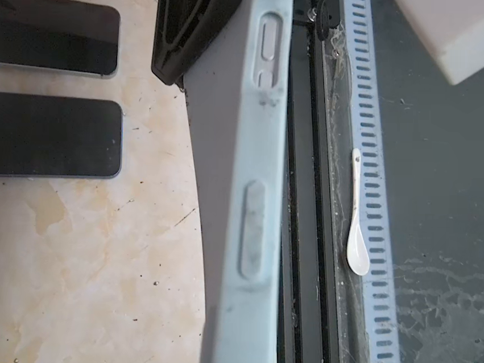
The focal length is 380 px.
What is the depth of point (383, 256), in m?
0.410
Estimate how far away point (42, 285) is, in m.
0.329
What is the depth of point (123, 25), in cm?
39.4
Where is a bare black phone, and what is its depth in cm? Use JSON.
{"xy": [9, 135], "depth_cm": 34.0}
